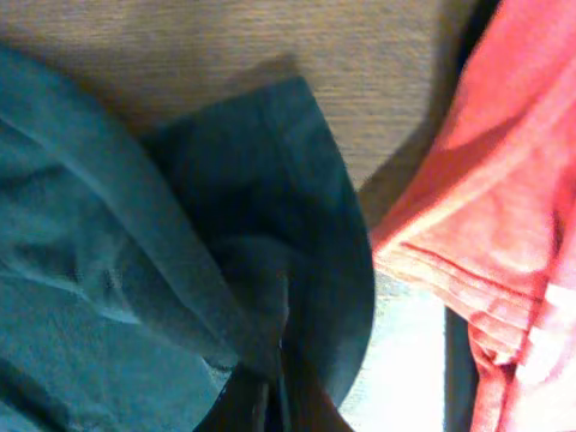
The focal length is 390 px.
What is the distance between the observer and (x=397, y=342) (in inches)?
8.68

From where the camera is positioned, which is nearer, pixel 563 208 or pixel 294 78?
pixel 563 208

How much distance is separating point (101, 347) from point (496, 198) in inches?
9.88

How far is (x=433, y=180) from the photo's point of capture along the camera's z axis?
0.588 feet

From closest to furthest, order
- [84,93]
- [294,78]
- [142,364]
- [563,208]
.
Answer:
[563,208] → [294,78] → [84,93] → [142,364]

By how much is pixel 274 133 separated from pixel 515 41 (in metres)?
0.109

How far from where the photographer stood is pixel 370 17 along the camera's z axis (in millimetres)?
187

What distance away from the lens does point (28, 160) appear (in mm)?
226

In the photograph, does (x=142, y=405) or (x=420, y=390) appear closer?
(x=420, y=390)

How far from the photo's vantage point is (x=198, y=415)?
256 mm

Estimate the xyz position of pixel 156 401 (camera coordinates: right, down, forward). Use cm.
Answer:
(-8.9, 12.5, 25.9)

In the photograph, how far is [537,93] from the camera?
0.149 metres

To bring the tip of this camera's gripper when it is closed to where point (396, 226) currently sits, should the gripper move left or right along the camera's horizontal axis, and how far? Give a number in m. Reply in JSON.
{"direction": "right", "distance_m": 0.055}

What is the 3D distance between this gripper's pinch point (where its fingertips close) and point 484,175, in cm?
12.1

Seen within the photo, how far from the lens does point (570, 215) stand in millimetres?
162

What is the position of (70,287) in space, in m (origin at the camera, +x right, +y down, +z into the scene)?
(-0.139, 0.045, 0.241)

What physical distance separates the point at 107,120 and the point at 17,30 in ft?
0.260

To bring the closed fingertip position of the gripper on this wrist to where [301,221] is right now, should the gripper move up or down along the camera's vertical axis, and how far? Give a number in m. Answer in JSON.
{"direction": "up", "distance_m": 0.032}

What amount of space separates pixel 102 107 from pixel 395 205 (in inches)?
6.78

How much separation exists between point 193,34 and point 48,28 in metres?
0.090

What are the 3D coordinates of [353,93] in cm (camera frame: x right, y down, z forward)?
(3.3, -6.1, 19.5)

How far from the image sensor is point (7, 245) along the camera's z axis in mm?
242

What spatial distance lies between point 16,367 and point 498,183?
333mm

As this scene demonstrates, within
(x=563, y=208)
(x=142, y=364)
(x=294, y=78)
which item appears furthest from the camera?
(x=142, y=364)

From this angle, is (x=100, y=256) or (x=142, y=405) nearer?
(x=100, y=256)

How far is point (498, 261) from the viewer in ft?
0.593

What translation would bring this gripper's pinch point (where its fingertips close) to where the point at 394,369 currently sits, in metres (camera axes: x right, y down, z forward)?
(0.065, 0.053, 0.130)
